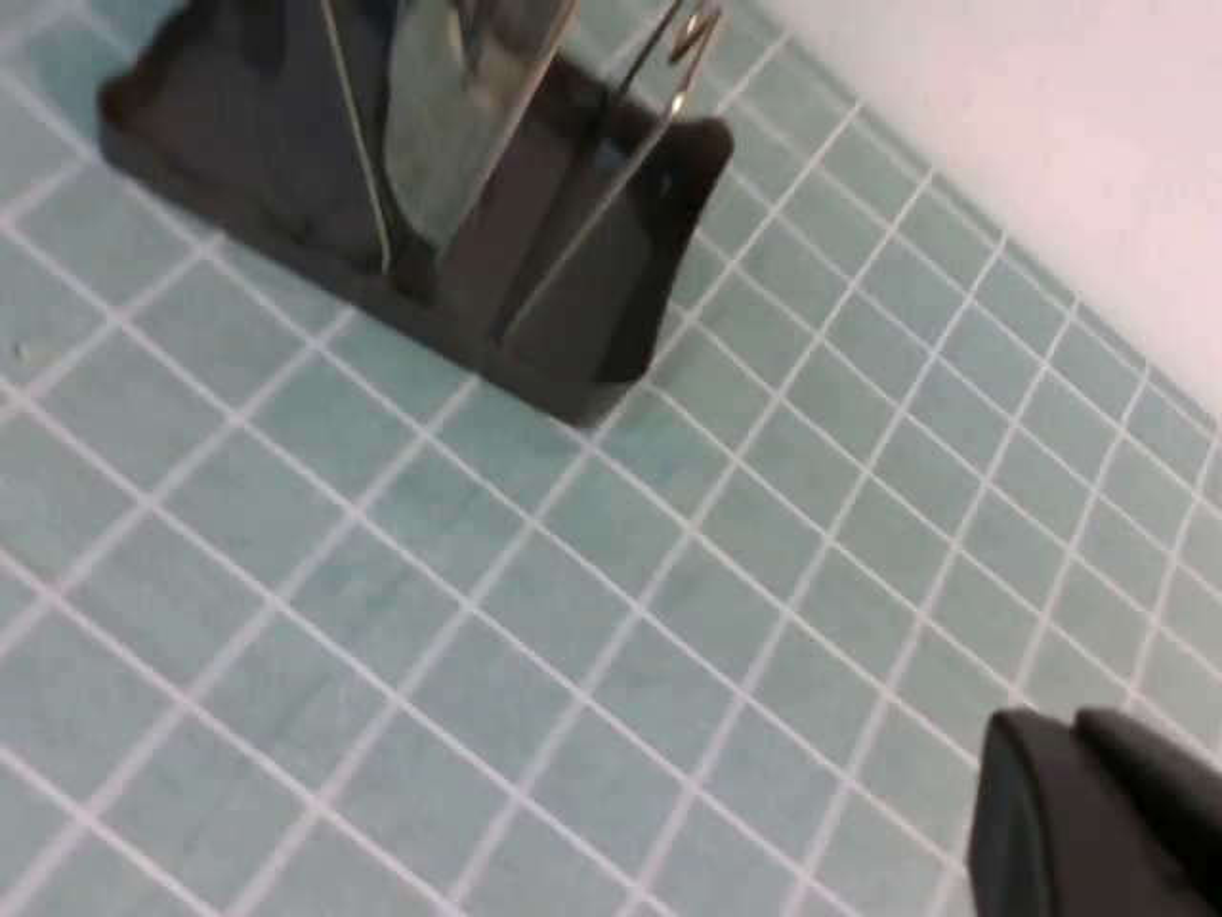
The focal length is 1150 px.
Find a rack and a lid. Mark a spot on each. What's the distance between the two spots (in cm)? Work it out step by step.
Rack: pixel (573, 287), depth ≈ 45.0 cm
Lid: pixel (449, 94), depth ≈ 29.6 cm
Difference in the image plane ≈ 3.5 cm
Depth difference = 45.0 − 29.6 = 15.4 cm
Distance = √(difference in the image plane² + depth difference²) = √(3.5² + 15.4²) = 15.8 cm
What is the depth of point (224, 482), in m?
0.367
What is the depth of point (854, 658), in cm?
44.0
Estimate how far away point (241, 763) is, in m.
0.337
